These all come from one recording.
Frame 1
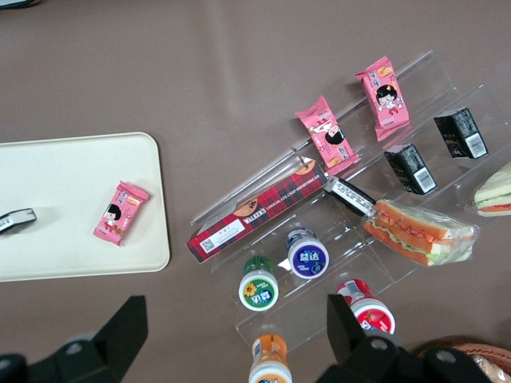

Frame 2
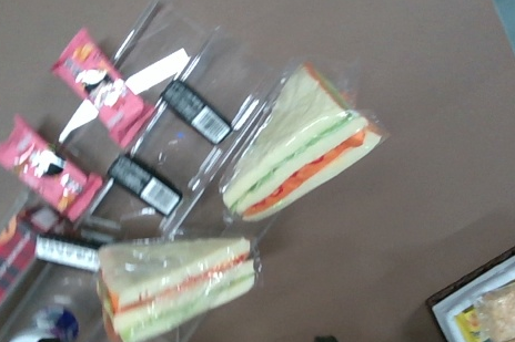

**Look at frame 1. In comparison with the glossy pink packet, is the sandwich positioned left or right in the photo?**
Right.

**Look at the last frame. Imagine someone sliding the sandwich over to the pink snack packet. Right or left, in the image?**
Left.

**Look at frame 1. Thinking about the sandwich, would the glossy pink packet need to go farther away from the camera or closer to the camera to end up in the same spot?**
Closer.

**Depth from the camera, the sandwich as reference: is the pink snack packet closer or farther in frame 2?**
Farther.

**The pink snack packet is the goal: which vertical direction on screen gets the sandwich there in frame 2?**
Up.

